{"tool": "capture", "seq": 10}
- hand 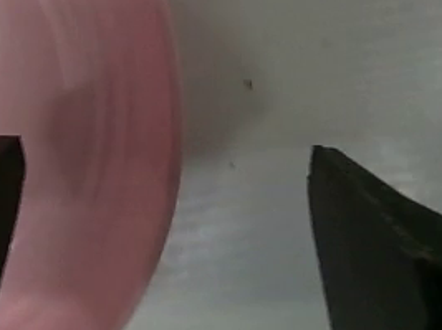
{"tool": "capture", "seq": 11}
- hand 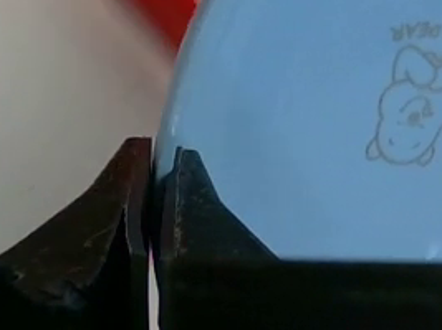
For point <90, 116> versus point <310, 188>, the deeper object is point <90, 116>.
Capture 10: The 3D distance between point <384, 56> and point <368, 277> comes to 8.0 cm.
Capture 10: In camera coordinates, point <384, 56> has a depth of 16.9 cm.
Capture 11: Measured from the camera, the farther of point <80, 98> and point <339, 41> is point <80, 98>.
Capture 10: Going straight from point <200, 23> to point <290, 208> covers 5.7 cm.
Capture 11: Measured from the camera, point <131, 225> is 9.9 cm away.
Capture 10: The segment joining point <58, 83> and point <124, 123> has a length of 2.0 cm.
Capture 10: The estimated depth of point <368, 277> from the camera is 10.6 cm.
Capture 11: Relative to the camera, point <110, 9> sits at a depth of 42.9 cm.
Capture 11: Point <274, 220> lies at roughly 18.0 cm from the camera.
